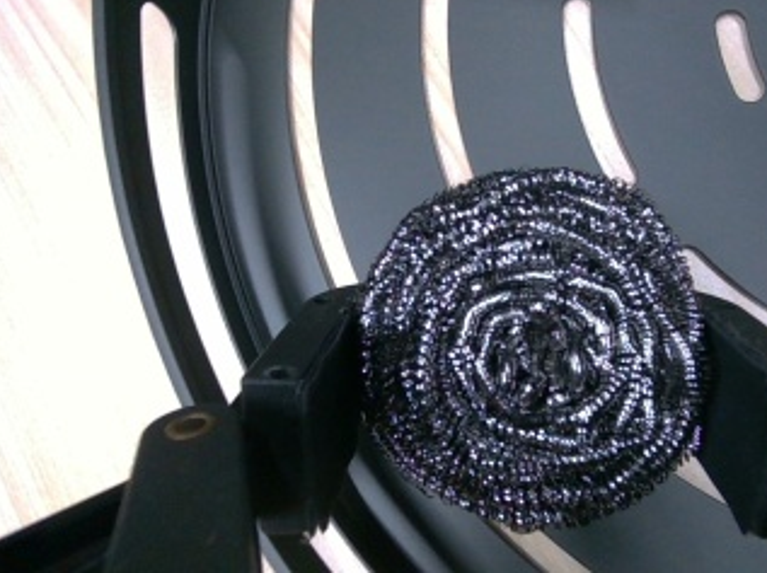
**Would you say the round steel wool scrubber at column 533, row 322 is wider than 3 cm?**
Yes.

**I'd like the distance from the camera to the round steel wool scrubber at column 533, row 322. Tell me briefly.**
About 6.6 cm.

